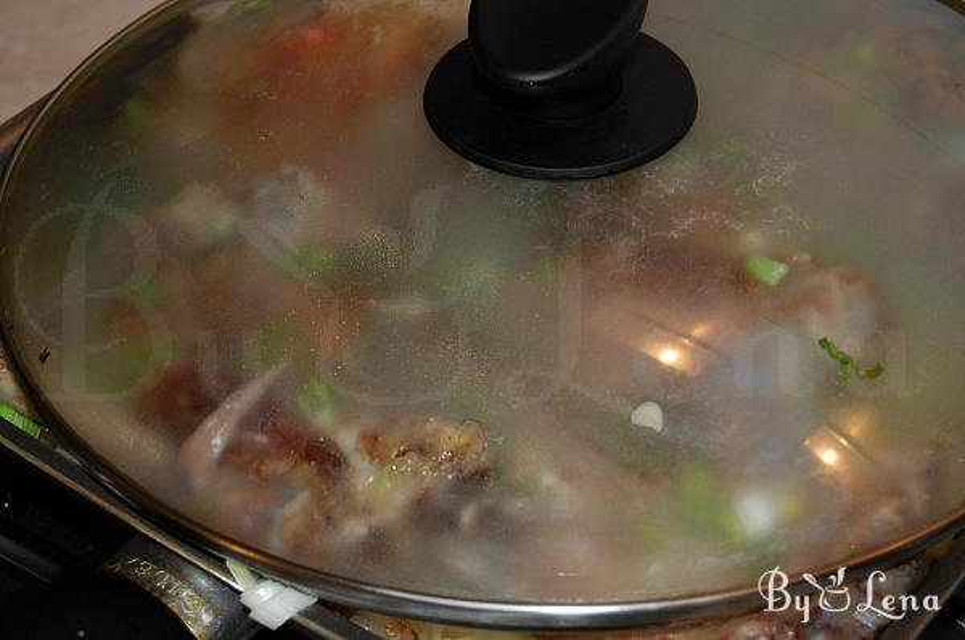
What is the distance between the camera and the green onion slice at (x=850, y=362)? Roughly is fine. The camera depth at the green onion slice at (x=850, y=362) is 44 centimeters.
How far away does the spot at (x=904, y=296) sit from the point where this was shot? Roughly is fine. Relative to the camera, the spot at (x=904, y=296) sits at a depth of 46 centimeters.
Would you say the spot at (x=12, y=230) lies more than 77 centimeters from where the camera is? No
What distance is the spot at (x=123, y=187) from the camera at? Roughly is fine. Seen from the camera, the spot at (x=123, y=187) lies at a depth of 49 centimeters.
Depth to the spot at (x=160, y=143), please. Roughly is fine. From the viewpoint of this photo, the spot at (x=160, y=143) is 50 centimeters away.
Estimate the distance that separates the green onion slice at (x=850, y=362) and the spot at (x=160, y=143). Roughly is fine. The actual distance between the green onion slice at (x=850, y=362) and the spot at (x=160, y=143) is close to 20 centimeters.
